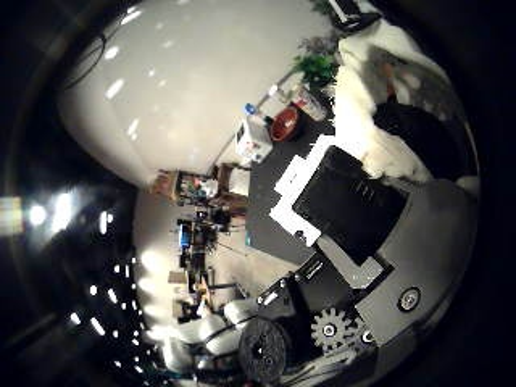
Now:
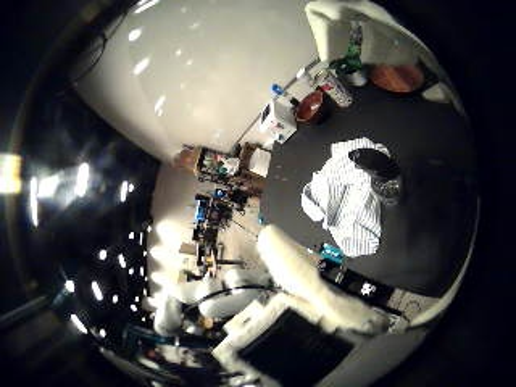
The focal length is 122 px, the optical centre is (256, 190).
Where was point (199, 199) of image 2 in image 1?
[181, 223]
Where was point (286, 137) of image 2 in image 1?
[263, 156]
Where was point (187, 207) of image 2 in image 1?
[170, 233]
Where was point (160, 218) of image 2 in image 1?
[143, 248]
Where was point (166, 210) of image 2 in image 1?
[149, 239]
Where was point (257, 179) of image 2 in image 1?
[238, 199]
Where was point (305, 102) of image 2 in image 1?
[279, 119]
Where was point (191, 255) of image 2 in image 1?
[181, 283]
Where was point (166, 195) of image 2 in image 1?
[147, 223]
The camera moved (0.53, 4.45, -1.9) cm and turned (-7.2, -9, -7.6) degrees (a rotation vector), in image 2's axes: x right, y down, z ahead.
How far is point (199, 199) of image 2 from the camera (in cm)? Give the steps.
In image 1: (181, 223)
Lens distortion: too large to triangulate
Depth ≈ 541.1 cm
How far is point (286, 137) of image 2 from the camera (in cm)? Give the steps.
In image 1: (263, 156)
Lens distortion: small
With the camera's turn undone = (263, 156) rotated by (7.2, 9, 7.6) degrees = (289, 140)
Disparity in x = 289 - 286 = 3 px, too small to triangulate
Depth ≈ 77.1 cm
